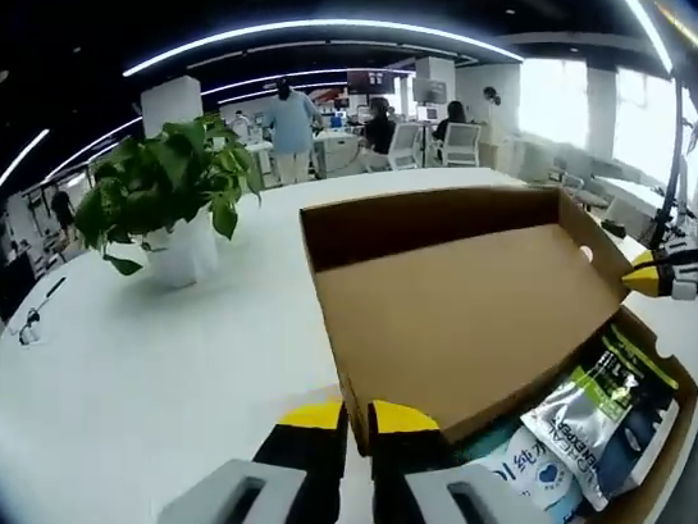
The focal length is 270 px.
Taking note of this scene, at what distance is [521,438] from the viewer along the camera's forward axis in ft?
0.446

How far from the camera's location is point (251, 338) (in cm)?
31.9

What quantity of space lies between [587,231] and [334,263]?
281 millimetres

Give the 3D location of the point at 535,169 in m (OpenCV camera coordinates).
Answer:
(3.143, -1.624, 3.586)

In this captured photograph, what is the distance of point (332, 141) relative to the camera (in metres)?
2.787

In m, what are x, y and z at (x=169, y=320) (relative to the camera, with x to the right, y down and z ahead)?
(-0.289, 0.090, 0.356)

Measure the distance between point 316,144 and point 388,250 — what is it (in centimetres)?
295.3

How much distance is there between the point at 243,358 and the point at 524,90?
18.771 ft

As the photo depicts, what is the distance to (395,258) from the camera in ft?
0.703

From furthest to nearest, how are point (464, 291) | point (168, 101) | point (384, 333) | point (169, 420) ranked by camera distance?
point (168, 101) → point (169, 420) → point (464, 291) → point (384, 333)

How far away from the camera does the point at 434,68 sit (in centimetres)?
450.6

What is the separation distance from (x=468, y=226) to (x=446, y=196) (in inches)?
1.48

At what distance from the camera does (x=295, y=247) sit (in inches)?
20.53

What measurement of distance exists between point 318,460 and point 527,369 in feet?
0.481

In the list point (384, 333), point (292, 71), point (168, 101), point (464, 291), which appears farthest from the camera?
point (292, 71)

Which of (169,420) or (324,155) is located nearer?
(169,420)

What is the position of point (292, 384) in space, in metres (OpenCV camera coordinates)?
(-0.060, 0.127, 0.257)

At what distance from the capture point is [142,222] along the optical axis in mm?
306

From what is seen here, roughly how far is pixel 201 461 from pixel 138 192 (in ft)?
1.143

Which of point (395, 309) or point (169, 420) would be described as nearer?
point (395, 309)

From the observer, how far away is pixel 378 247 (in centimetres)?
21.5

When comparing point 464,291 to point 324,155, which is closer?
point 464,291

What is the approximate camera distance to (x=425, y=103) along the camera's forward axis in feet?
10.120
